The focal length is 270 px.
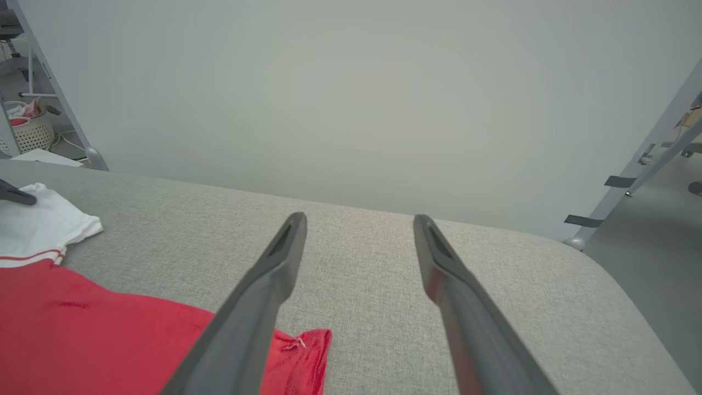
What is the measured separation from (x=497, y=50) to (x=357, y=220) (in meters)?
0.31

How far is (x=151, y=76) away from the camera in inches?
20.66

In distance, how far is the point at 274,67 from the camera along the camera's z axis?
1.500 feet

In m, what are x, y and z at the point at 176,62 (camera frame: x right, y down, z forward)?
(-0.324, -0.252, 0.493)

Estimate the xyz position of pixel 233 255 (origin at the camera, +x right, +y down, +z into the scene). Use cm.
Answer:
(-12.1, 6.2, 27.9)

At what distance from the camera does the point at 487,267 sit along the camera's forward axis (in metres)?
0.30

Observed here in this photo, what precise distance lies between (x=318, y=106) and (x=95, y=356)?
16.74 inches

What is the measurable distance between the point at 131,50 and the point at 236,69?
0.740 ft

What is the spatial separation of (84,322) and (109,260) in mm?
70

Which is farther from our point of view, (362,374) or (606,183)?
(606,183)

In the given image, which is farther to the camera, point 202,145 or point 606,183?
point 202,145

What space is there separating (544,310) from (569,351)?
41 millimetres

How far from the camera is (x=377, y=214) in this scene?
37.5cm

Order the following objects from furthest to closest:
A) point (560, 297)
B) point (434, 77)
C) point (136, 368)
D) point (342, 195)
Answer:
point (342, 195), point (434, 77), point (560, 297), point (136, 368)

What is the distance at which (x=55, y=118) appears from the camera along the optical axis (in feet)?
3.98

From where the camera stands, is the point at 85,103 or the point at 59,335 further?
the point at 85,103

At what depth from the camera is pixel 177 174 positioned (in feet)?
2.22

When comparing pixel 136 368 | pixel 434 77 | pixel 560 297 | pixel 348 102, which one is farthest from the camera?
pixel 348 102

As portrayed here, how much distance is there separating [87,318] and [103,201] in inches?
7.61

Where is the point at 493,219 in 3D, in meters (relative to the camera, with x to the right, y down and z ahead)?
(0.287, 0.045, 0.535)

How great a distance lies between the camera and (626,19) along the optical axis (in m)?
0.32

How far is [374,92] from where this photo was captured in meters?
0.44

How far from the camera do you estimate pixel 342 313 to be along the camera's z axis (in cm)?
23.6
